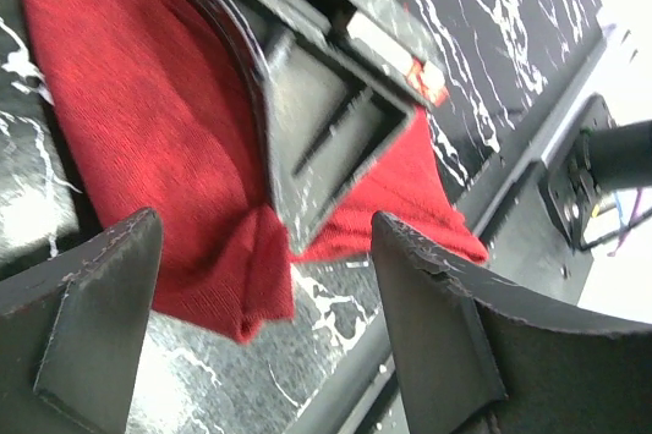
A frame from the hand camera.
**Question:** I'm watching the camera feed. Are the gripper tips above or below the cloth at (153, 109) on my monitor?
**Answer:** below

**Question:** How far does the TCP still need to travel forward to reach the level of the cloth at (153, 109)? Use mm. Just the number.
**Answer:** 64

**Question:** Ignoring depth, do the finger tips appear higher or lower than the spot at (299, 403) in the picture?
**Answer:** higher

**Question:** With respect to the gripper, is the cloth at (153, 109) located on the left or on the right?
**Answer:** left

